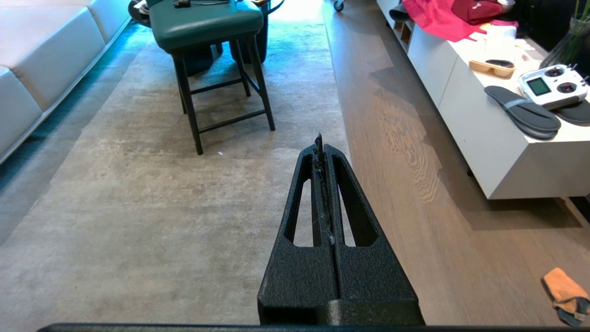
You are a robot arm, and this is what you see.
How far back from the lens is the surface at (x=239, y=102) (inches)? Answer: 71.0
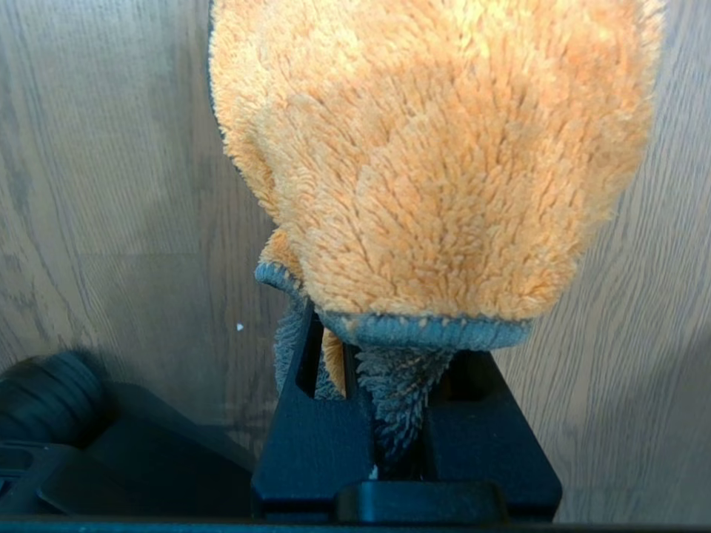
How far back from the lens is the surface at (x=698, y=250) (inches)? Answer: 18.4
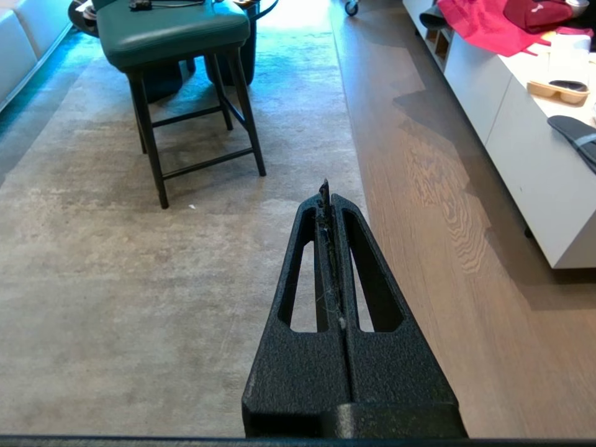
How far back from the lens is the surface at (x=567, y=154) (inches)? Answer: 41.8
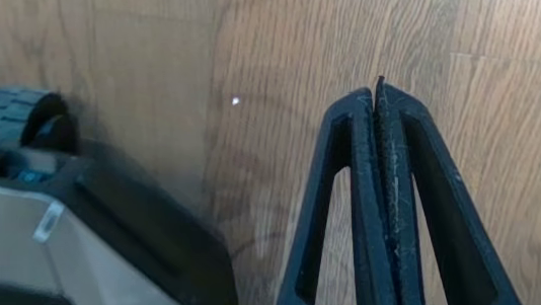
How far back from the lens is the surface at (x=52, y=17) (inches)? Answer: 28.4
